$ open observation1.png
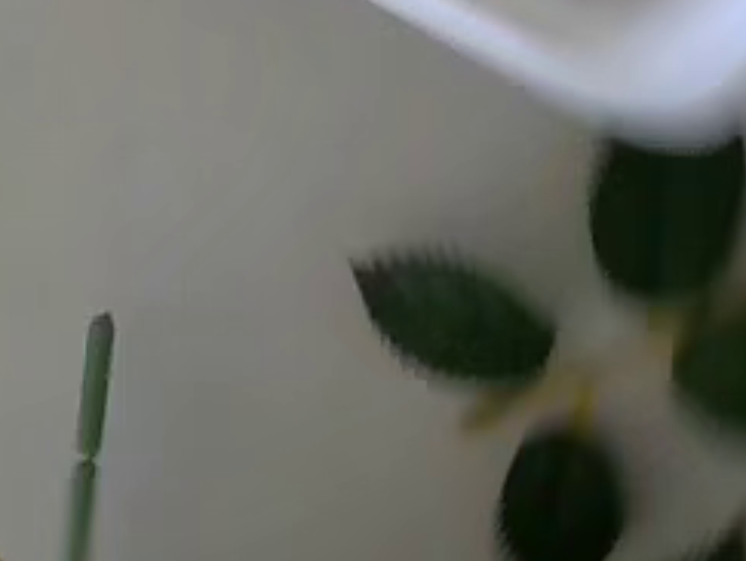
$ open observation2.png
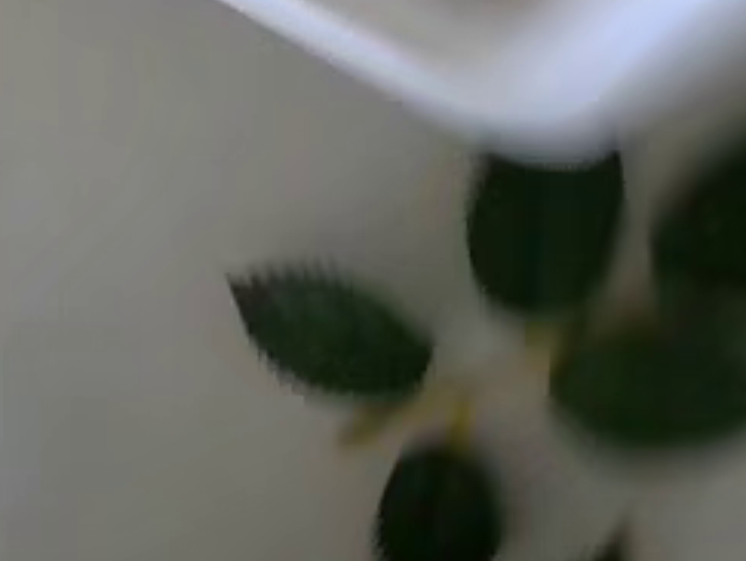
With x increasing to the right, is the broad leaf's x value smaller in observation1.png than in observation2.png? No
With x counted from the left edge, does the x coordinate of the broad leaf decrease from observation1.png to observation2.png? Yes
